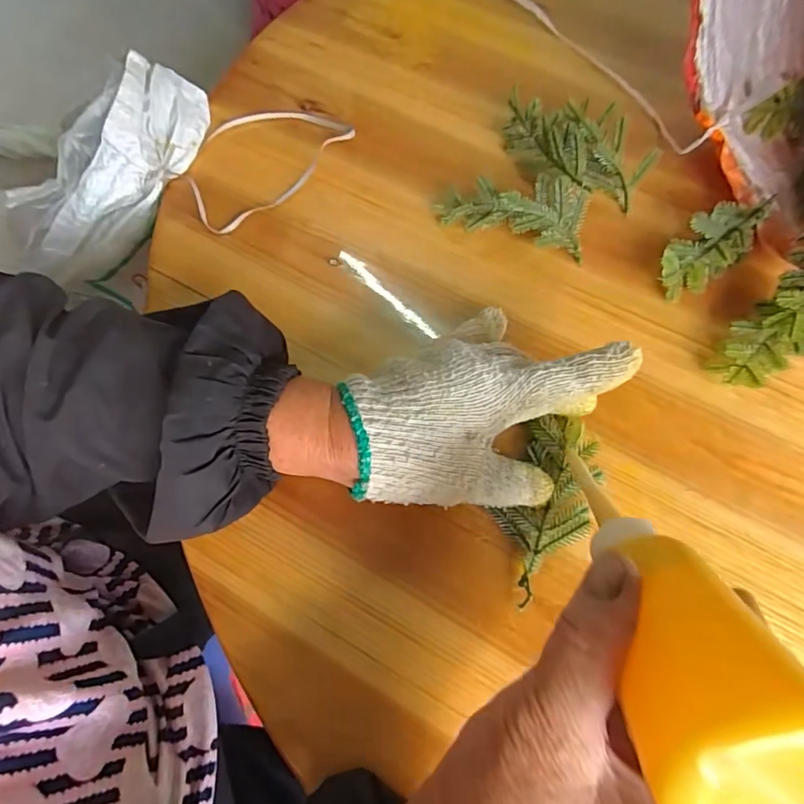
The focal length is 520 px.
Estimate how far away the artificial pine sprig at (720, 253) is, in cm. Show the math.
Opposite edges: (661, 285), (771, 197)
True size ≈ 10.9 cm
Apparent size = √((771 − 661)² + (285 − 197)²) = 141 px
Depth = focal length × true size ÷ apparent size = 520 × 10.9 ÷ 141 = 40.2 cm
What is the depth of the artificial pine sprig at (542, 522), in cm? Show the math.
Opposite edges: (593, 438), (518, 607)
True size ≈ 11.1 cm
Apparent size = √((593 − 518)² + (607 − 438)²) = 185 px
Depth = focal length × true size ÷ apparent size = 520 × 11.1 ÷ 185 = 31.2 cm
